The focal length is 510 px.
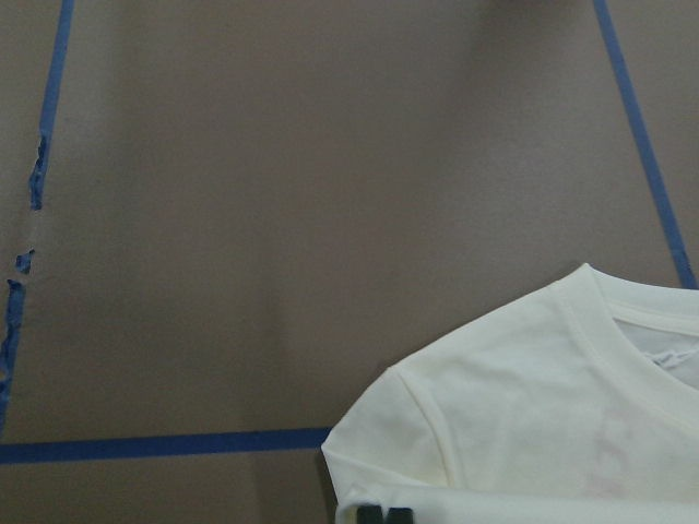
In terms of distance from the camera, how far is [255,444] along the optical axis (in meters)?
0.271

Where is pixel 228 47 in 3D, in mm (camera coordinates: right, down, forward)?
(-87, -156, 364)

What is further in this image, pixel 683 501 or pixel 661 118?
pixel 661 118

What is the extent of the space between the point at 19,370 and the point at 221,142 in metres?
0.181

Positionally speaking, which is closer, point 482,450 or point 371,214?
point 482,450

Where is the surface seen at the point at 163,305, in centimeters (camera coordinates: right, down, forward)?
(-11.0, 2.4, 29.8)

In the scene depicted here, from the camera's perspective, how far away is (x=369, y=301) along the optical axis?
298mm

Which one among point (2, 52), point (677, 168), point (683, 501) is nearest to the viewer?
point (683, 501)

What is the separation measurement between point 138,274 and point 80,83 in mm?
154

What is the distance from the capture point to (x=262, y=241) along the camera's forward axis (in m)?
0.312

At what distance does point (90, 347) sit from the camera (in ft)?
0.951

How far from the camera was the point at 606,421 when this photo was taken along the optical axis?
10.72 inches

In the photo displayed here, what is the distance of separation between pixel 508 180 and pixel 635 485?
185 mm

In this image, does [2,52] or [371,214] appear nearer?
[371,214]

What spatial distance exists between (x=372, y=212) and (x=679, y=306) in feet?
0.617

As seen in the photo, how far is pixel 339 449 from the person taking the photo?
0.267 meters

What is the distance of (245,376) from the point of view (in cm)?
28.4

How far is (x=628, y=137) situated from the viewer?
1.100 ft

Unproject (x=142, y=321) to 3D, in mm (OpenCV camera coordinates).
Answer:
(-121, 33, 295)

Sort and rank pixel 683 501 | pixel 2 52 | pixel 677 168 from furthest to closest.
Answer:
pixel 2 52 → pixel 677 168 → pixel 683 501

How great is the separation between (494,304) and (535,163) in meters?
0.101

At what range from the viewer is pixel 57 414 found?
27.7 centimetres

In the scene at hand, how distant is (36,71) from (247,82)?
0.496 ft
